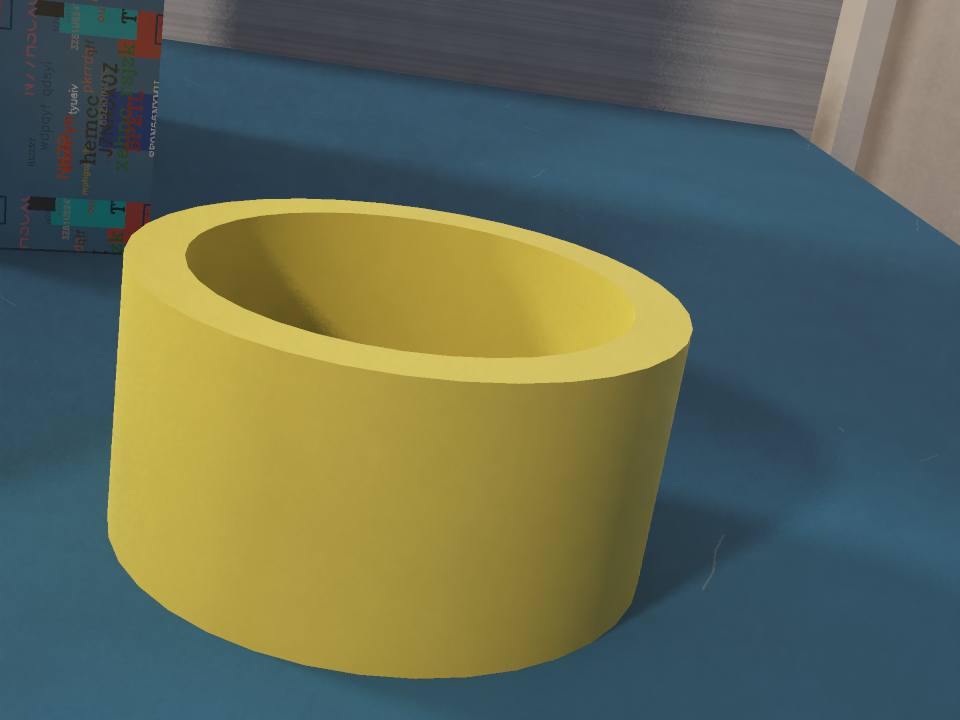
**Question:** For a two-finger grasp, how wide is the roll of tape?
A. 0.252 metres
B. 0.150 metres
C. 0.053 metres
D. 0.089 metres
**Answer:** D

